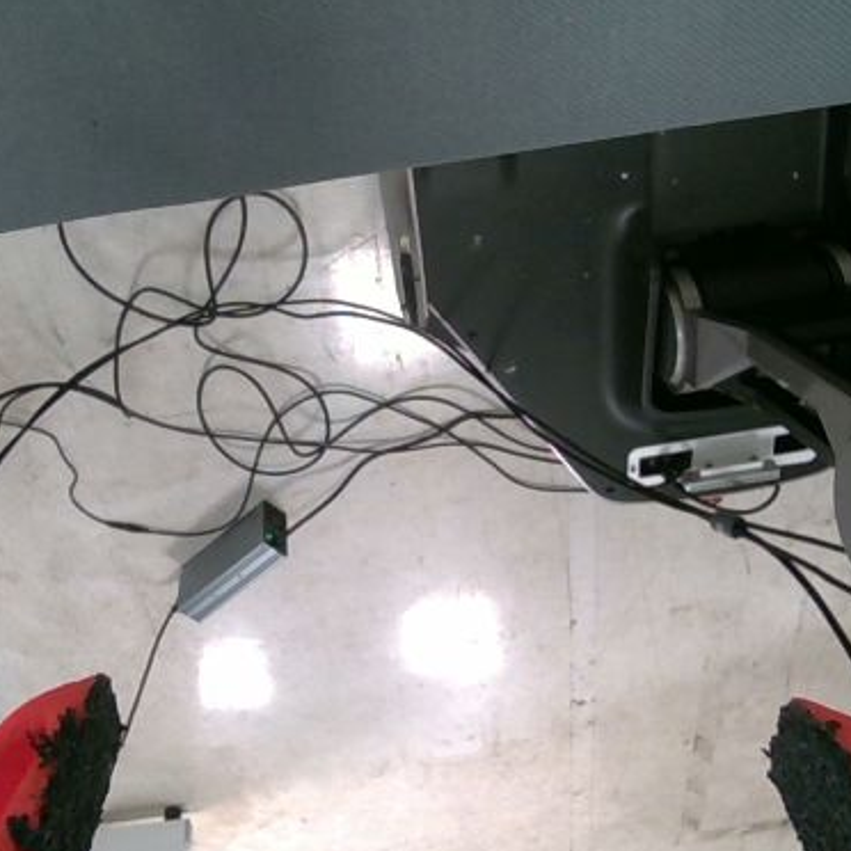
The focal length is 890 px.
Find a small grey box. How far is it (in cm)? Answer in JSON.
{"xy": [255, 541], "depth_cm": 137.8}
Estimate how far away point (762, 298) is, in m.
0.81
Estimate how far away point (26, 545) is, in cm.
148.1
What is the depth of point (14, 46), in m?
0.17
